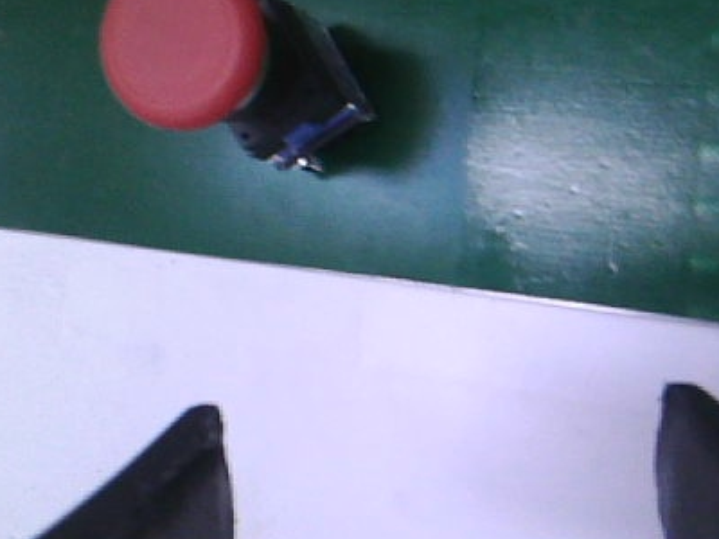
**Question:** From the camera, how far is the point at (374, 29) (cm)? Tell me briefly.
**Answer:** In camera coordinates, the point at (374, 29) has a depth of 25.0 cm.

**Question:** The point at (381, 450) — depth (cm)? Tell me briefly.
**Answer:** From the lens, the point at (381, 450) is about 32.8 cm away.

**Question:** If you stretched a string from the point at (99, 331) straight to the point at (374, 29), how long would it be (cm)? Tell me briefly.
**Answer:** The estimated distance from the point at (374, 29) to the point at (99, 331) is 18.5 cm.

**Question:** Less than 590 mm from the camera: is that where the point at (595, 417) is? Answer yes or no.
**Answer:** Yes

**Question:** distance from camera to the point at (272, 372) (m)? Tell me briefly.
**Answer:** The distance between the lens and the point at (272, 372) is 0.342 m.

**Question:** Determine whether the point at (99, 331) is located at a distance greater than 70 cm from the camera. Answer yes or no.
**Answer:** No

